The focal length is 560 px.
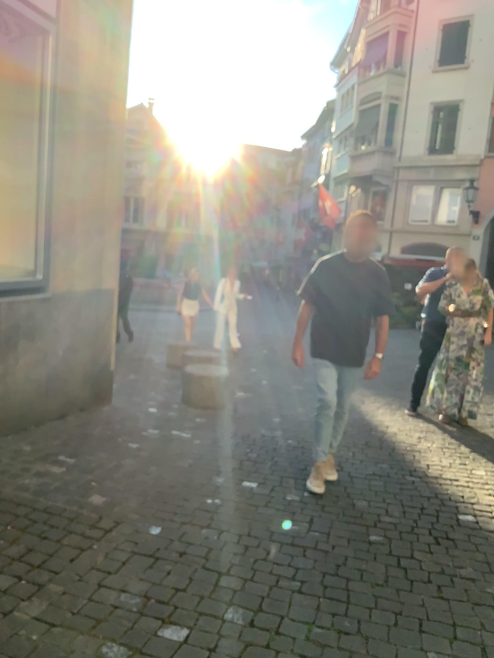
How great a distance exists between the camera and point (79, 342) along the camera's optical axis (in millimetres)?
4902

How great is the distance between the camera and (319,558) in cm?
271

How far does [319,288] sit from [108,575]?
2.18m

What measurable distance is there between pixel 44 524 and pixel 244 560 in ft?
3.29

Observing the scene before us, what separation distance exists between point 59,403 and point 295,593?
2.87 metres

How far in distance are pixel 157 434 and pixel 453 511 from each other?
224 cm

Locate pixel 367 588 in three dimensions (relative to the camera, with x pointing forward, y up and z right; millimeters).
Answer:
(2480, -1193, 544)

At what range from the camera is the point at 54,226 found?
14.4ft

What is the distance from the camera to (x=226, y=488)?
3.50m

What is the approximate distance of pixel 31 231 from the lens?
14.5 ft

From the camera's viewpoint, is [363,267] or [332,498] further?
[363,267]

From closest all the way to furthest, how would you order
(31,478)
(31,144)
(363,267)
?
(31,478) < (363,267) < (31,144)

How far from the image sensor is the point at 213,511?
10.3 feet

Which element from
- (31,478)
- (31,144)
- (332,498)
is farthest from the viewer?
(31,144)

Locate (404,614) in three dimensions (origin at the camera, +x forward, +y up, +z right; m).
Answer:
(2.31, -1.22, 0.66)

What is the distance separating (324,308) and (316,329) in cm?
15

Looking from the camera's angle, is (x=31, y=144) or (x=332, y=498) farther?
(x=31, y=144)

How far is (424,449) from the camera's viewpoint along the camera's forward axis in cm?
472

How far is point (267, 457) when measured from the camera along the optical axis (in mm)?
4207

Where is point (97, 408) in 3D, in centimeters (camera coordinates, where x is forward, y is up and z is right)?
(491, -77, -131)

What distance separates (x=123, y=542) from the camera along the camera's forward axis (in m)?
2.66

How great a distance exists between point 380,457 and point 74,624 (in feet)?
9.55
